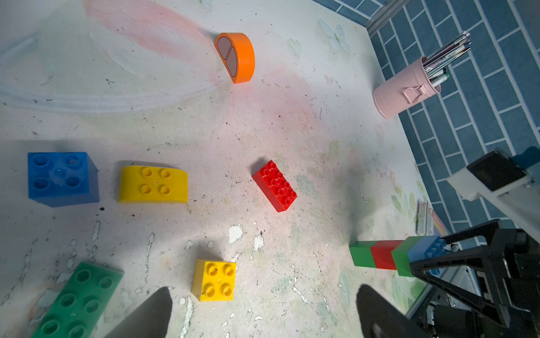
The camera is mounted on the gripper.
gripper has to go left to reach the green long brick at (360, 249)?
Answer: no
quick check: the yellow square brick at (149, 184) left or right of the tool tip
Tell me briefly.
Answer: Left!
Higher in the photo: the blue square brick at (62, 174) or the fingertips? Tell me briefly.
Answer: In the photo, the blue square brick at (62, 174) appears higher than the fingertips.
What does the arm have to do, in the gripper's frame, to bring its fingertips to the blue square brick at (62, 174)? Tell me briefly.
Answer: That's 150 mm left, 29 mm up and 66 mm forward.
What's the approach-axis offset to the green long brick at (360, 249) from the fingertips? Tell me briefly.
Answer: Approx. 171 mm.
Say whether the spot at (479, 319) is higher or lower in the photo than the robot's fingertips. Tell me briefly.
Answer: The spot at (479, 319) is lower in the photo.
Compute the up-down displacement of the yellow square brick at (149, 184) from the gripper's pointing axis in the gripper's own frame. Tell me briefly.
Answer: Shift 2 mm up to line up.
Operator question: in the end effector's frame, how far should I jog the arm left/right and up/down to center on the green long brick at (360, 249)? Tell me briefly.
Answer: You'd move 161 mm right and 149 mm down.
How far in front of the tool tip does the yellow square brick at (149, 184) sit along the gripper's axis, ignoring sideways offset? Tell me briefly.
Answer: Estimated 100 mm.
